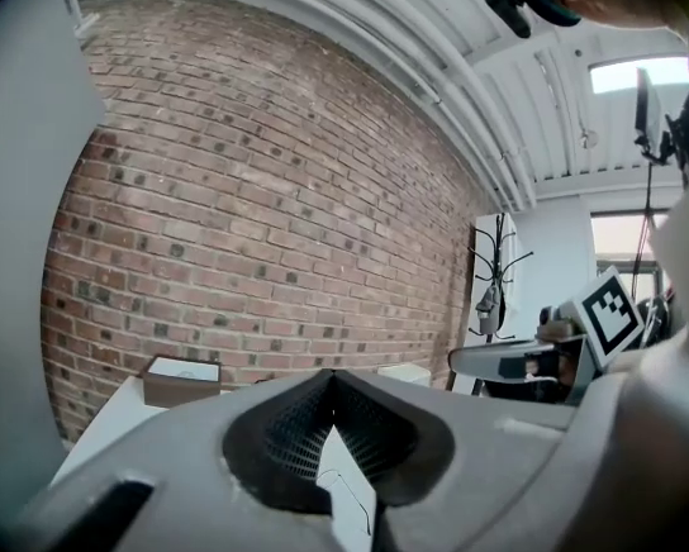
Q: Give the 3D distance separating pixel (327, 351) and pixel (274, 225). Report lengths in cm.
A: 50.1 cm
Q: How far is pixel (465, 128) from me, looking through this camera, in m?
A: 1.184 m
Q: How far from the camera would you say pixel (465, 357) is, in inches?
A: 6.3 in
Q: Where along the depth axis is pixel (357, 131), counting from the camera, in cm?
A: 77.9 cm
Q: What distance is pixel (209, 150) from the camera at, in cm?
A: 45.7 cm
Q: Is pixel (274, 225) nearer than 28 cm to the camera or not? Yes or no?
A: no
